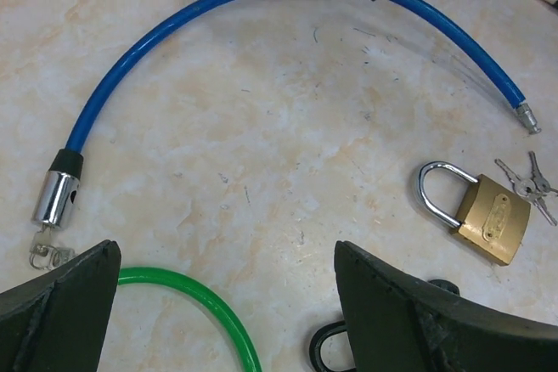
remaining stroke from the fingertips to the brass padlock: 0.107m
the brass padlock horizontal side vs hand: right
